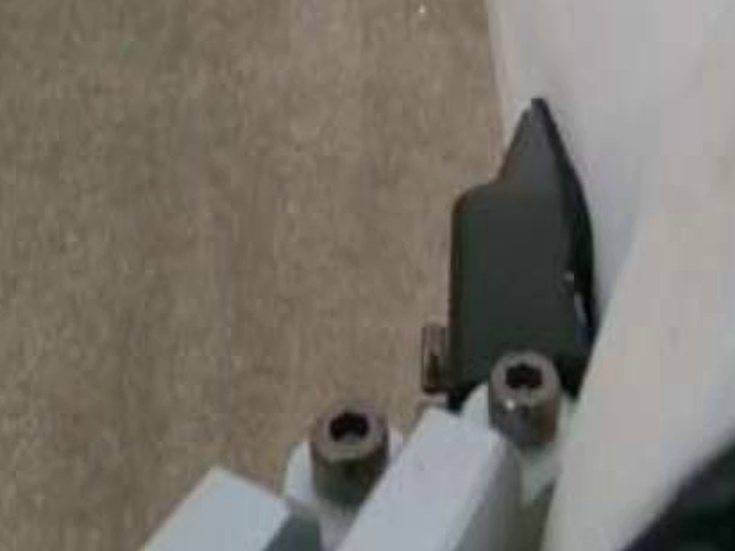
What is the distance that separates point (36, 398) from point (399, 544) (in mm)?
386

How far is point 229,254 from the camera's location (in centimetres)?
48.0

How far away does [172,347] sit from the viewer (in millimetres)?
461

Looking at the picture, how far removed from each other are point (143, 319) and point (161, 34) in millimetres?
115

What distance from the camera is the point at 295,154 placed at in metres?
0.504

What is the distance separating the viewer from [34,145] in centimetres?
44.3

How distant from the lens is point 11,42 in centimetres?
44.4

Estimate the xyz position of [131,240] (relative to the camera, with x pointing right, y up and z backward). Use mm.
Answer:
(-116, 14, -458)

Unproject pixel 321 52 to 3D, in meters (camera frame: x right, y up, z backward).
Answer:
(-0.026, 0.099, -0.520)

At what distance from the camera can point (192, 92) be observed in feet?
1.582

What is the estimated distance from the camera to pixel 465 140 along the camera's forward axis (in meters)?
0.559

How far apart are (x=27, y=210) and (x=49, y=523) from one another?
0.359 ft

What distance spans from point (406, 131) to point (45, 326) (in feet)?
0.721

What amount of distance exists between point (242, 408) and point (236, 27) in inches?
6.23

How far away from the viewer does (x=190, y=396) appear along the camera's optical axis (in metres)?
0.462

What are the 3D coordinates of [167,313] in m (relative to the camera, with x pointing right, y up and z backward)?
(-0.099, -0.013, -0.462)

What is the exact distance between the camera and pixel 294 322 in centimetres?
49.2

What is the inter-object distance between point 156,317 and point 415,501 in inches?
15.44
